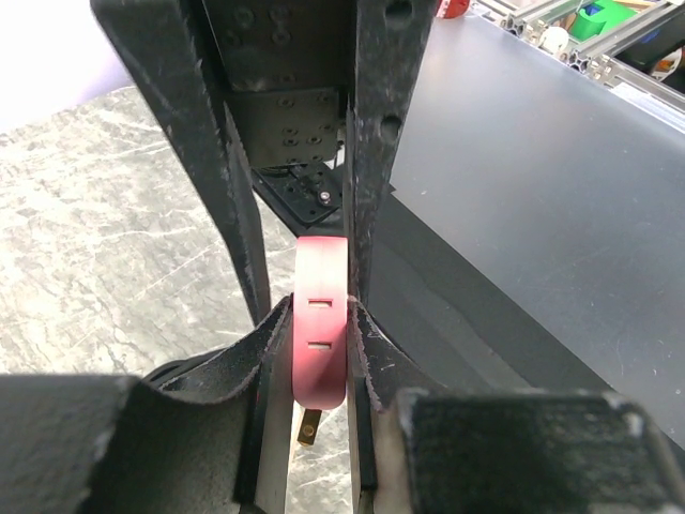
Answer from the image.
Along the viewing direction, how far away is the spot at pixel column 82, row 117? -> about 53 cm
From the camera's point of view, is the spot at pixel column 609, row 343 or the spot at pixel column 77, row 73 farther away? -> the spot at pixel column 77, row 73
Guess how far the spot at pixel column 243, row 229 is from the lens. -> about 14 cm
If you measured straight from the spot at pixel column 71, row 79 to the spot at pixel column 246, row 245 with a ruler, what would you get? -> about 56 cm
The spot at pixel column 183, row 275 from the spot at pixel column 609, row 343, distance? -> about 41 cm
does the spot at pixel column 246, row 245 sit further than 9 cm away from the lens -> yes
